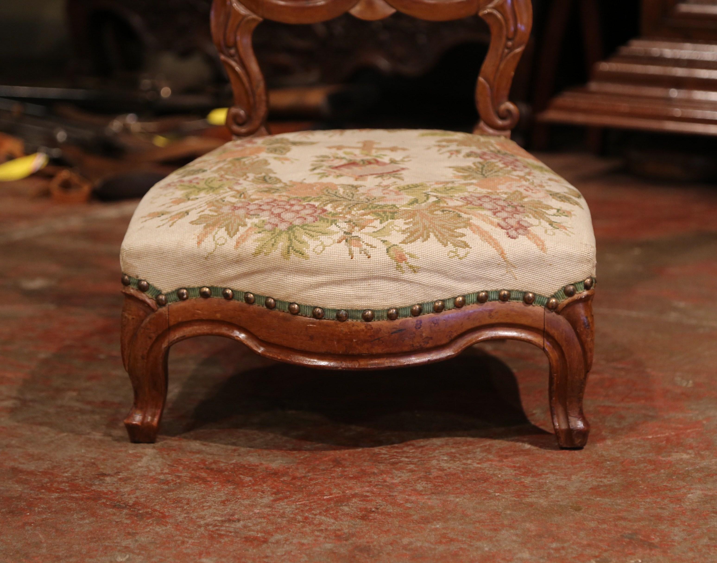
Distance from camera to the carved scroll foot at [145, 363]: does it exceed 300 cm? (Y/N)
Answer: N
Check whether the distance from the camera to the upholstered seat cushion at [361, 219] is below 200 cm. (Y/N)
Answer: Y
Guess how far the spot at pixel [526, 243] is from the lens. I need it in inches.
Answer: 45.9 in
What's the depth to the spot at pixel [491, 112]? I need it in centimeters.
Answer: 146.8 cm
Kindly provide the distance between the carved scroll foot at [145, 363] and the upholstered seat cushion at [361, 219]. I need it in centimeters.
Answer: 27.8 cm
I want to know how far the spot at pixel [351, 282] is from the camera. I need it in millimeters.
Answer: 1163 mm
